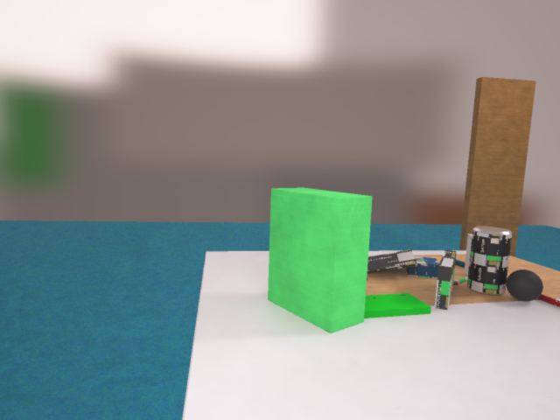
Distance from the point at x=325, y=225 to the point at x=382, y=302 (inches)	7.6
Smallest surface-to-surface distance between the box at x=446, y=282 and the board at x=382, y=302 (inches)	0.9
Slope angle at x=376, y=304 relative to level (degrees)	0
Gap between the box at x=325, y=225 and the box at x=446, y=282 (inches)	5.9
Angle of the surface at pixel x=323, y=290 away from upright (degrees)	0
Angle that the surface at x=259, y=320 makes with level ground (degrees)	0
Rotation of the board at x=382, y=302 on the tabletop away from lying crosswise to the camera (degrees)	14
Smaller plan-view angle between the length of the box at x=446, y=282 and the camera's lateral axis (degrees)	62
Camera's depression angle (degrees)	8
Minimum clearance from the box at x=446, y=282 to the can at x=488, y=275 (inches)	1.1
